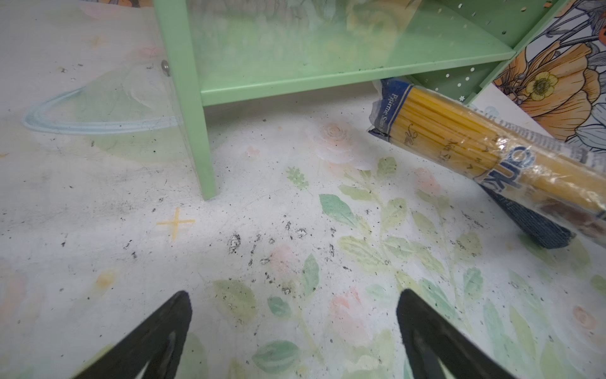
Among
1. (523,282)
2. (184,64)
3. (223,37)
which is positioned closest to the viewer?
(184,64)

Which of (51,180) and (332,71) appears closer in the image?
(332,71)

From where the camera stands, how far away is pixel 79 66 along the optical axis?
29.0 cm

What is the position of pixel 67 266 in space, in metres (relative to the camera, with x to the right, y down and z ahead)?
(-0.184, 0.063, 0.172)

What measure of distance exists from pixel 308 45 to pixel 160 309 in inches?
7.88

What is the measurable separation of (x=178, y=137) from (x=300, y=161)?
0.154m

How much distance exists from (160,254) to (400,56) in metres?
0.298

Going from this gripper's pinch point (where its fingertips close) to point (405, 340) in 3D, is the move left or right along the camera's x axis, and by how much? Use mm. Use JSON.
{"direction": "right", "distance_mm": 48}

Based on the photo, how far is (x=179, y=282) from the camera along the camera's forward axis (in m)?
0.183

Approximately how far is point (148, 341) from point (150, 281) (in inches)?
5.44

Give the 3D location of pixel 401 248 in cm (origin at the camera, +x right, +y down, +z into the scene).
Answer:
(12.3, 7.1, 24.8)

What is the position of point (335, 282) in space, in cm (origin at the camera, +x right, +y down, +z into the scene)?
(3.9, 9.2, 21.1)

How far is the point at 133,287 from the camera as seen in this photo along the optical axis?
17.4cm

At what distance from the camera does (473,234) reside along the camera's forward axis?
281 millimetres

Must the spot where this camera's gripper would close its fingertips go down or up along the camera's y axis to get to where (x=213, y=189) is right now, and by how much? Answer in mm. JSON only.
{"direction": "up", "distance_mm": 44}

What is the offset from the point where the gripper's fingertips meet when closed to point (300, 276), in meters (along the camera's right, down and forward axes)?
(0.006, 0.034, 0.113)

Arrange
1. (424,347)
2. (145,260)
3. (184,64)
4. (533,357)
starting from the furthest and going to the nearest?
1. (533,357)
2. (145,260)
3. (184,64)
4. (424,347)

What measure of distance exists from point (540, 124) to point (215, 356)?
2.824 feet

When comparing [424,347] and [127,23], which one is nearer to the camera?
[424,347]

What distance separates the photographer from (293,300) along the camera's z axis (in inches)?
7.65

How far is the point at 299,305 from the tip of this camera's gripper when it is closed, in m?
0.113

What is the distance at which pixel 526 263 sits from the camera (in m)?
0.274

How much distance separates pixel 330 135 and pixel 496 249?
260 millimetres

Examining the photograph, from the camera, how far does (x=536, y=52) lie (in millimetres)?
560

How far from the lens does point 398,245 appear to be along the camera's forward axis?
249 millimetres

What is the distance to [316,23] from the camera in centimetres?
21.8

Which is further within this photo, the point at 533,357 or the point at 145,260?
the point at 533,357
